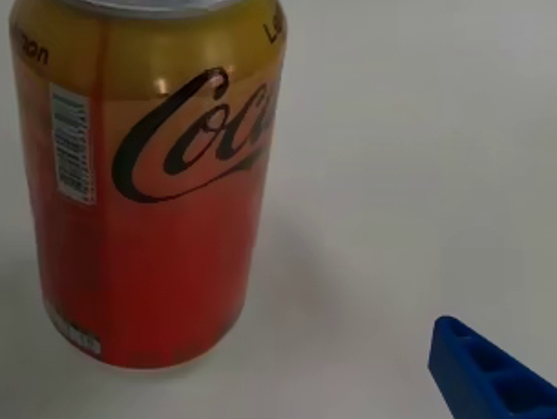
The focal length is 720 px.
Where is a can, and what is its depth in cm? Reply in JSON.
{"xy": [147, 79], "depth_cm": 14.7}
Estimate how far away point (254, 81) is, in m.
0.158
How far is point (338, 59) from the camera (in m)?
0.358
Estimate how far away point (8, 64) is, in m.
0.336
